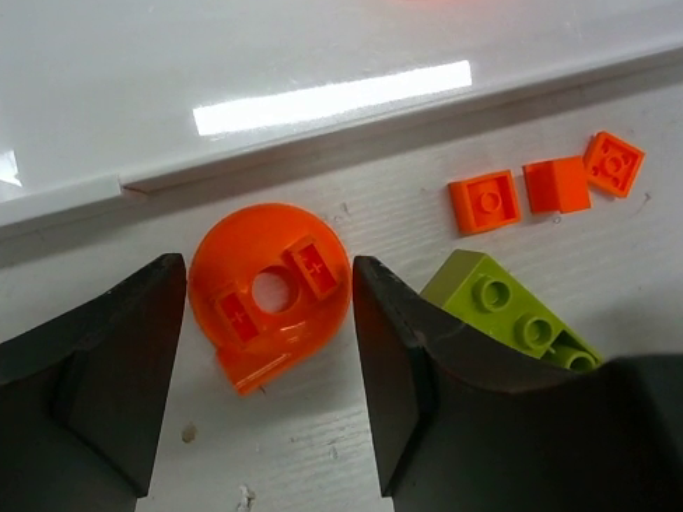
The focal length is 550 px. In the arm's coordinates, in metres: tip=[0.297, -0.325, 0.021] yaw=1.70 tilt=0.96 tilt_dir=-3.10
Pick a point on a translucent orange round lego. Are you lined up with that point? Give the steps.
Translucent orange round lego: at (266, 305)
Spot straight below the gripper: (275, 267)
Offset right in the image ≈ -0.002 m
Offset up in the image ≈ -0.011 m
Image right, in the arm's axes = (cos(yaw), sin(yaw)) = (cos(1.70), sin(1.70)) = (-0.129, 0.992)
Image up, in the arm's axes = (-sin(yaw), cos(yaw)) = (-0.992, -0.129)
Move = offset right × image right + offset up × image up = -0.002 × (-0.129, 0.992) + (-0.011) × (-0.992, -0.129) = (0.011, -0.001) m
Goal = tip + move = (0.297, -0.325) + (0.011, -0.001) = (0.308, -0.326) m
Distance to move = √(0.011² + (-0.001)²) = 0.011 m
Lined up (within 0.02 m)? 0.011 < 0.02, so yes
